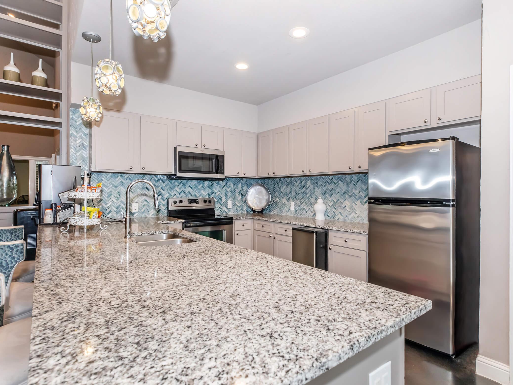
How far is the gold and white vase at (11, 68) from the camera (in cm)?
340.0
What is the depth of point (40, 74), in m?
3.523
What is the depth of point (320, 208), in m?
3.736
